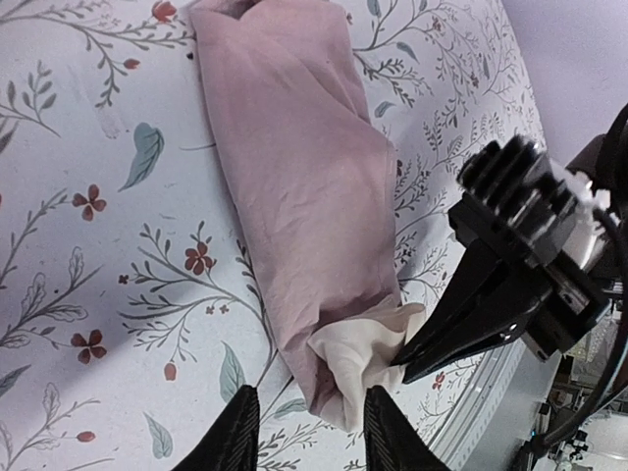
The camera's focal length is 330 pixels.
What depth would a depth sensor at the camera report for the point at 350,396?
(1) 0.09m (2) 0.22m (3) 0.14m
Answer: (3)
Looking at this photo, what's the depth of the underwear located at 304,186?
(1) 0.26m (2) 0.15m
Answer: (2)
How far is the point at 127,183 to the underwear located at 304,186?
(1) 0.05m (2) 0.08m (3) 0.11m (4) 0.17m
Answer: (2)
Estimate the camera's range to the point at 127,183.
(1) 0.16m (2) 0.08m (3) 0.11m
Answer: (3)
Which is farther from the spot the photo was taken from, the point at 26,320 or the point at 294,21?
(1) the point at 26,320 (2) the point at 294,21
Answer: (2)
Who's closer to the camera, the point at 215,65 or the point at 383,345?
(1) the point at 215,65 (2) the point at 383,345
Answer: (1)
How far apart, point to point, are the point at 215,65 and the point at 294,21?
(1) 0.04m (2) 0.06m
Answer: (2)
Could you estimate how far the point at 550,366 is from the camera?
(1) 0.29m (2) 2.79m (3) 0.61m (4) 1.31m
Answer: (3)
